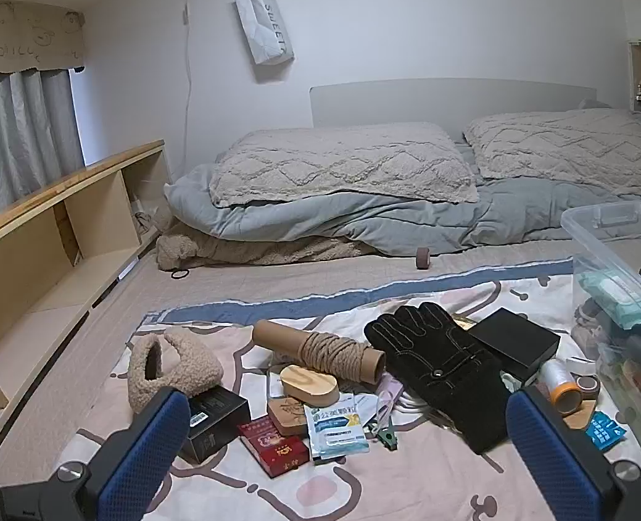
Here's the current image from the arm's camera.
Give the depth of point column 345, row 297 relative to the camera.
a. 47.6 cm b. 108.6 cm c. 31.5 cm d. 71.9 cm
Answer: d
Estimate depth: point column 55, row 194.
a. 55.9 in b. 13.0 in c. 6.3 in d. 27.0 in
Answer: d
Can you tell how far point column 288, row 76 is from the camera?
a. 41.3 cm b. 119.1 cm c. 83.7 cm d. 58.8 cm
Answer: b
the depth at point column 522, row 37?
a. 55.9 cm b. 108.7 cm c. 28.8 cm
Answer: b
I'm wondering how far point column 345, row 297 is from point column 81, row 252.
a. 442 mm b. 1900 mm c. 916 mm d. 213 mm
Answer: c
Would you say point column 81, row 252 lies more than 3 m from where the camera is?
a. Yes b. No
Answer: b
